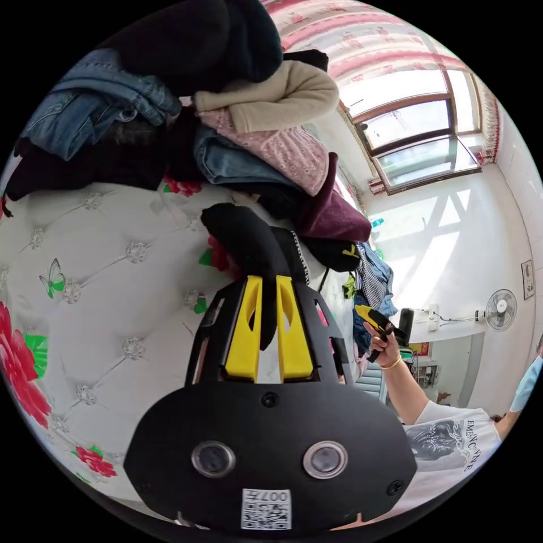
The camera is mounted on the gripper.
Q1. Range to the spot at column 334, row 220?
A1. The distance between the camera and the spot at column 334, row 220 comes out to 583 mm.

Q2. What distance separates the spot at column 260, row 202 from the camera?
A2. From the lens, the spot at column 260, row 202 is about 522 mm away.

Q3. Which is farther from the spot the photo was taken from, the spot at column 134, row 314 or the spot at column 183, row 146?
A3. Ranking the spot at column 134, row 314 and the spot at column 183, row 146 by depth, the farther comes out as the spot at column 183, row 146.

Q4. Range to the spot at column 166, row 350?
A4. From where the picture was taken, the spot at column 166, row 350 is about 248 mm away.

